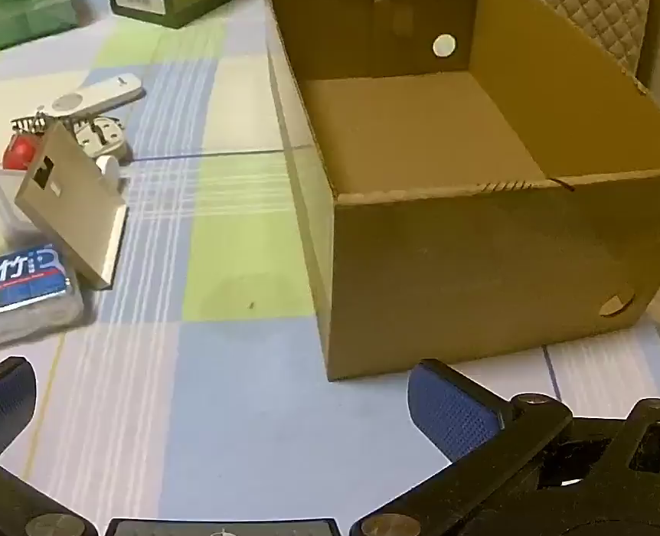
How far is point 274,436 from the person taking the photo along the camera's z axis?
11.60 inches

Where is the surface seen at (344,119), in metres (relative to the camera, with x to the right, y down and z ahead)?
(0.015, -0.130, 0.496)

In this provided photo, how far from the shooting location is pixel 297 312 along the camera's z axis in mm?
353

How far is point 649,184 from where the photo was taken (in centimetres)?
24.8

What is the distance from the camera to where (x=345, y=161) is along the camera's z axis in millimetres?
455

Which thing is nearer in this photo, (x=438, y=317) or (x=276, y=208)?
(x=438, y=317)

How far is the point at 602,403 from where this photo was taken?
308mm

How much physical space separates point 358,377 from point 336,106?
0.28 metres

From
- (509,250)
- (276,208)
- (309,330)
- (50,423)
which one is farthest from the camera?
(276,208)

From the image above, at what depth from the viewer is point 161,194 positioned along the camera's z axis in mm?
427

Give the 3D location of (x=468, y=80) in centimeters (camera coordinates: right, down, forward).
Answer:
(14.6, -18.4, 54.8)

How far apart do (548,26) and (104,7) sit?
1.925 ft

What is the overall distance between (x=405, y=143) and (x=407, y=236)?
0.25 m

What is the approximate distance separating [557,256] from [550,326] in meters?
0.06

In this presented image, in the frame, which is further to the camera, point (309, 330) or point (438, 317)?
point (309, 330)

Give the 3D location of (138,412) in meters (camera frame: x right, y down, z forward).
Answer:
(-0.103, 0.082, 0.299)

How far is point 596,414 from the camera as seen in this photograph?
0.30m

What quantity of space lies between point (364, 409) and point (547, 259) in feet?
0.41

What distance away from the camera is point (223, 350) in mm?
331

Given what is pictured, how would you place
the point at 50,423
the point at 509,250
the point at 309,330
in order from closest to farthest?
the point at 509,250, the point at 50,423, the point at 309,330

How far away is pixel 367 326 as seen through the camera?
28.4 cm

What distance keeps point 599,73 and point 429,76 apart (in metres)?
0.23

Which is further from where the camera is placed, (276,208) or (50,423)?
(276,208)
